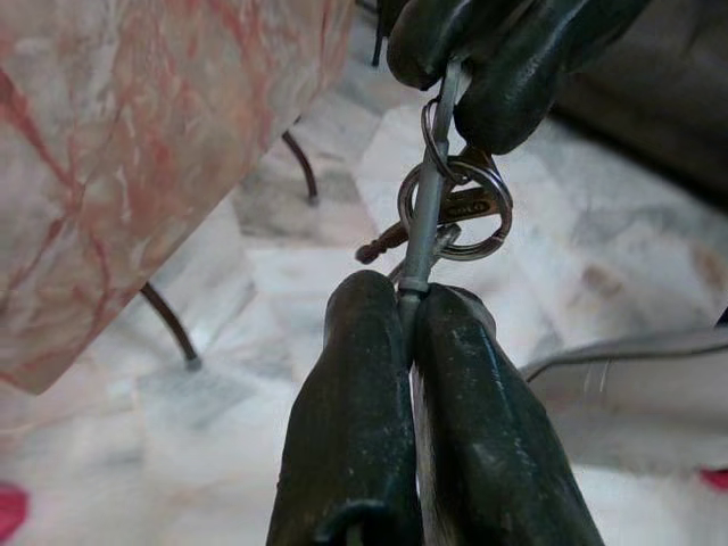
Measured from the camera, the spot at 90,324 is 559 millimeters away.
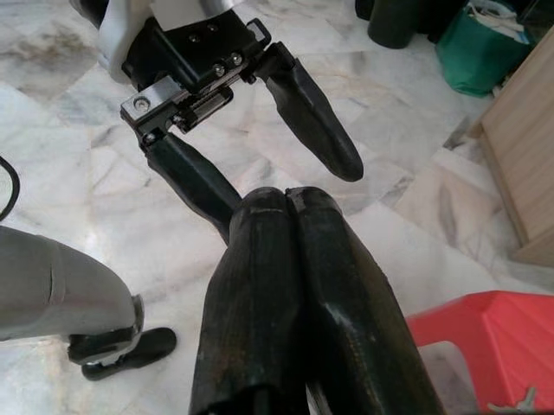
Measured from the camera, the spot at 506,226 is 1132 millimeters away.
